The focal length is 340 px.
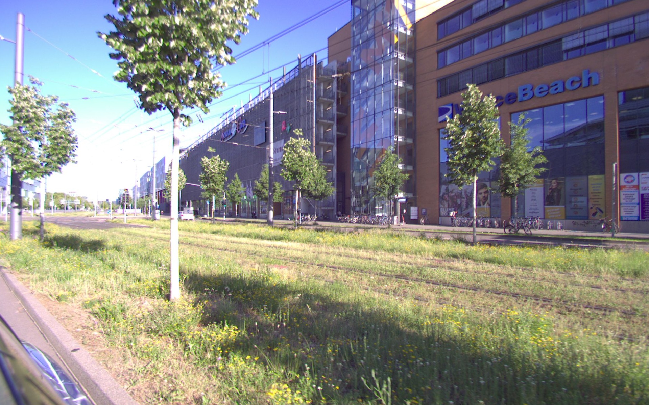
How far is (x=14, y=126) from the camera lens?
12060mm

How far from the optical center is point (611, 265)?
913 cm

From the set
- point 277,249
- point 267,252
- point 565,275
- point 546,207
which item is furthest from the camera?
point 546,207

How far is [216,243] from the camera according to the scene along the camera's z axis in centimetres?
1593

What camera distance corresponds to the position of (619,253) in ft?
32.0

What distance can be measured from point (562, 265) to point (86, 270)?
476 inches

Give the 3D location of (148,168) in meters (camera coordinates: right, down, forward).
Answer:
(-23.02, -4.31, 45.37)

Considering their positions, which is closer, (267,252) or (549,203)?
(267,252)

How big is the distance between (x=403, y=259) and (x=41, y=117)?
14.0m

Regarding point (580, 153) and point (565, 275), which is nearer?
point (565, 275)

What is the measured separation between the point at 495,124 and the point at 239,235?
46.6 ft

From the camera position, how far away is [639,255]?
1003 centimetres

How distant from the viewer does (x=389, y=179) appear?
29148mm

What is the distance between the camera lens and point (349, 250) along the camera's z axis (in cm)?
1317

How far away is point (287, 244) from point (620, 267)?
36.5 ft

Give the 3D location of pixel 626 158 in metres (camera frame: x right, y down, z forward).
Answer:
(22.79, -3.08, 25.05)

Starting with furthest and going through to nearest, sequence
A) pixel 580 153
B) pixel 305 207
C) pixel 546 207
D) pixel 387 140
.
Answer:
pixel 305 207 > pixel 387 140 > pixel 546 207 > pixel 580 153

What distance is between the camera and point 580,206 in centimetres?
2708

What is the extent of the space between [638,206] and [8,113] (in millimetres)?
36801

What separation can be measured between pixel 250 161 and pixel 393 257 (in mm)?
60968

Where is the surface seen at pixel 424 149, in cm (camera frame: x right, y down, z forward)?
(1202, -583, 3860)

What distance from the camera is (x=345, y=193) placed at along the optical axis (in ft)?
167

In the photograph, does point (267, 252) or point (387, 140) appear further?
point (387, 140)
